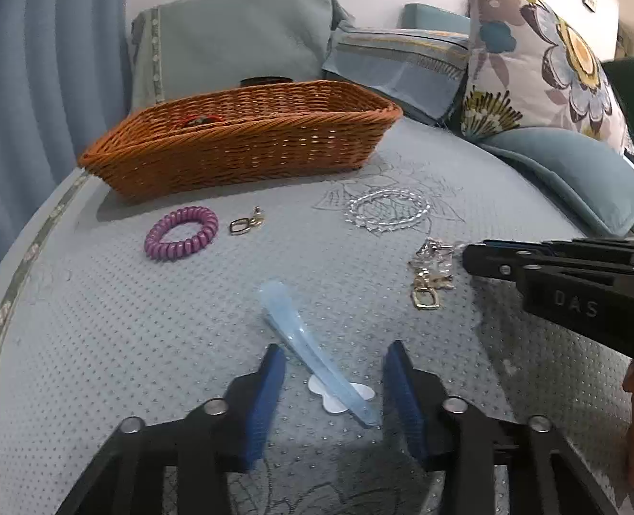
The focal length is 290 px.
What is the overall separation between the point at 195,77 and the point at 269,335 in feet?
3.62

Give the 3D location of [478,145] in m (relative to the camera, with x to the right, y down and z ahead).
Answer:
(0.272, -0.198, 0.422)

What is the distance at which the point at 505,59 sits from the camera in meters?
0.32

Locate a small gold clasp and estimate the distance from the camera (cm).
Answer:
[246, 222], 20.1 cm

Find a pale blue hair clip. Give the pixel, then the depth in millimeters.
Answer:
(311,351), 128 millimeters

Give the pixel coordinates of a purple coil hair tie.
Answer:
[182, 231]

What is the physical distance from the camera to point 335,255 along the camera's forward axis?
17.6cm

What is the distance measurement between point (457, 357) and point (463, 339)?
11mm

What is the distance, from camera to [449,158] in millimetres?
324

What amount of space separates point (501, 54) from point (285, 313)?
50.1 cm

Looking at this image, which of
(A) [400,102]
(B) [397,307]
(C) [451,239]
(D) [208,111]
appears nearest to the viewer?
(B) [397,307]

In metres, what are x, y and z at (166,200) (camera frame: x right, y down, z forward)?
(-0.134, -0.052, 0.234)

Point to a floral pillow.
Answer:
(542,61)

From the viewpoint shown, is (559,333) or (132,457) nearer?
(132,457)

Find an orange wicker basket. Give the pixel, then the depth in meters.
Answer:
(241, 143), 0.211 meters

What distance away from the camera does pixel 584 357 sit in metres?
0.11

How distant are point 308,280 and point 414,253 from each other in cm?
6.9

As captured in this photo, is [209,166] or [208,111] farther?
[208,111]

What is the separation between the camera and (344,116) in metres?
0.20

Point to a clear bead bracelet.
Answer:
(387, 210)

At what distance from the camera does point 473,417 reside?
63mm

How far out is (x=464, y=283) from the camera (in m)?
0.16

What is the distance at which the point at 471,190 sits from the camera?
0.832ft
